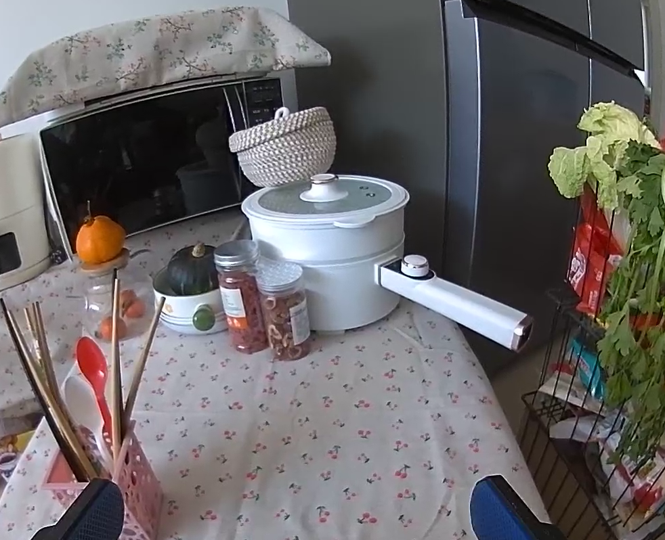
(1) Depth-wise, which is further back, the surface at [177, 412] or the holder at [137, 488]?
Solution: Looks like the surface at [177, 412].
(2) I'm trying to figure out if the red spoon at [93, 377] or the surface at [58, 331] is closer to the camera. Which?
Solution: The red spoon at [93, 377] is closer.
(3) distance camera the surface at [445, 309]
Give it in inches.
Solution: Its depth is about 18.7 in.
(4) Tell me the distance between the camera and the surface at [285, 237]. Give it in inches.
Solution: Roughly 20.4 in from the viewpoint.
